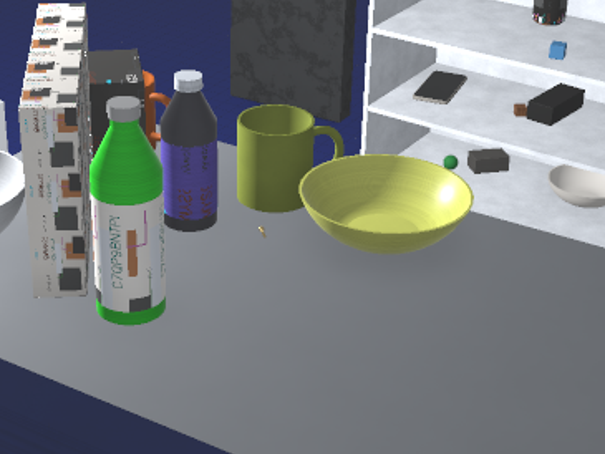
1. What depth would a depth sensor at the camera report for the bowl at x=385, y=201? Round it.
Around 5 ft
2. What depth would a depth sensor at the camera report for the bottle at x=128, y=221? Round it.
Around 4 ft
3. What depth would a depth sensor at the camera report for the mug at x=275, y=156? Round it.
Around 5 ft
